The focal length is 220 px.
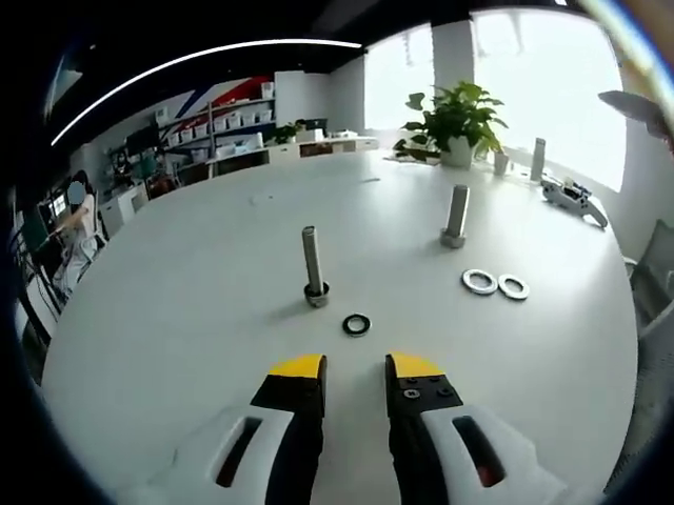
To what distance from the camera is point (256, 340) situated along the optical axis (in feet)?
0.44

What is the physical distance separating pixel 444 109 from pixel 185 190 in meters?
1.00

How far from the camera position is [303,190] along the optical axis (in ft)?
1.46

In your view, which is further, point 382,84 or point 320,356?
point 382,84

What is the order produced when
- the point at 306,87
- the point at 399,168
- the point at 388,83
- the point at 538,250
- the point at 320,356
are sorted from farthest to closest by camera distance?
the point at 306,87
the point at 388,83
the point at 399,168
the point at 538,250
the point at 320,356

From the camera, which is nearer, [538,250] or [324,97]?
[538,250]

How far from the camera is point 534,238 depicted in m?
0.25

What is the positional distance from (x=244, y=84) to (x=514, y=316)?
4.99 meters

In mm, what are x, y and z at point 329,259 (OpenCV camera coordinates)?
(-22, 4, 218)

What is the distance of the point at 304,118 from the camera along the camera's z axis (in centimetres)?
375.4

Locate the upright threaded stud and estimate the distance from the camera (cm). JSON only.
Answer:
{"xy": [313, 265], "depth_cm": 14.3}

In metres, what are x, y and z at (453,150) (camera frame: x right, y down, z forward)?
(0.370, -0.380, 0.682)

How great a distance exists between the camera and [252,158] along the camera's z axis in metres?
2.97

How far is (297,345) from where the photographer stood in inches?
5.16

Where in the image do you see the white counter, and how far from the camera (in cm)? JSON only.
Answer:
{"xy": [190, 295], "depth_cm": 16.9}

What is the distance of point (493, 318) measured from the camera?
0.14 metres

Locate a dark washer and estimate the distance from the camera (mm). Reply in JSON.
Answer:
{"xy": [356, 324], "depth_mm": 146}

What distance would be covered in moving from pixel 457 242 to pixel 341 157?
0.81 meters

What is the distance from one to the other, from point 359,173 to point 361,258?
43.7 centimetres

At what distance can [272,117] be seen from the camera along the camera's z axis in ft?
11.53
